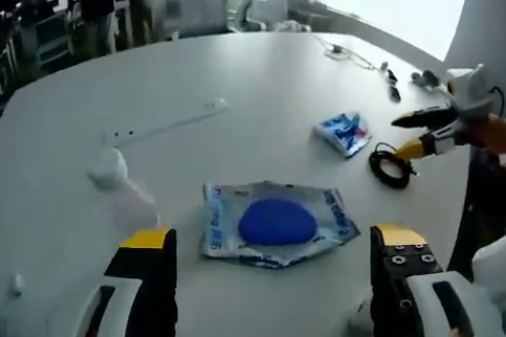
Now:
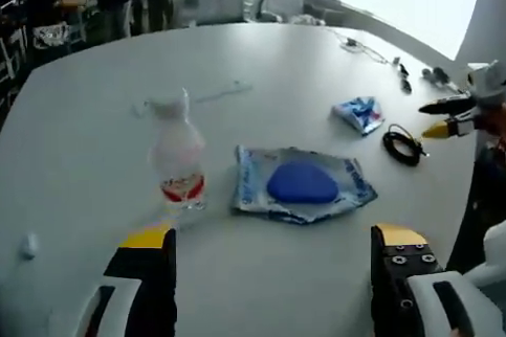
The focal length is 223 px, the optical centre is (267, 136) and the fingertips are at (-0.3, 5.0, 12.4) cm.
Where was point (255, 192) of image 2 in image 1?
[225, 235]
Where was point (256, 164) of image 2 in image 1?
[225, 203]
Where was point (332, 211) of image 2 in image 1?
[310, 253]
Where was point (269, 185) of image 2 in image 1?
[241, 226]
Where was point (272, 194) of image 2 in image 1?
[244, 236]
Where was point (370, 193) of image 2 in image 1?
[351, 230]
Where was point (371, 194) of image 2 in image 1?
[353, 231]
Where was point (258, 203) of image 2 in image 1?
[228, 248]
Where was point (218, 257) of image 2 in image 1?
[189, 304]
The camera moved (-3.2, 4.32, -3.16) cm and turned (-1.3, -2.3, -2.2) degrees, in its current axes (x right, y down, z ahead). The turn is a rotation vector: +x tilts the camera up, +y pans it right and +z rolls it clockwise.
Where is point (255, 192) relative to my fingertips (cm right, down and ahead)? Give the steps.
In image 1: (225, 235)
Lens distortion: too large to triangulate
Depth by eye: about 30.5 cm
Right of the camera = (x - centre x) * depth / focal length = (255 - 267) * 30.5 / 223 = -1.6 cm
Down from the camera = (y - centre y) * depth / focal length = (192 - 136) * 30.5 / 223 = 7.7 cm
From the fingertips = (right, down, depth) - fingertips = (-1.6, 7.7, 30.5) - (-0.3, 5.0, 12.4) = (-1.3, 2.7, 18.1) cm
Is that point where the fingertips would close? no
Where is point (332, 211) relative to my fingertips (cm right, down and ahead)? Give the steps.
In image 1: (310, 253)
Lens distortion: too large to triangulate
Depth by eye: about 29.9 cm
Right of the camera: about 9.4 cm
Down from the camera: about 10.8 cm
From the fingertips = (right, down, depth) - fingertips = (9.4, 10.8, 29.9) - (-0.3, 5.0, 12.4) = (9.7, 5.8, 17.5) cm
Is that point where the fingertips would close? no
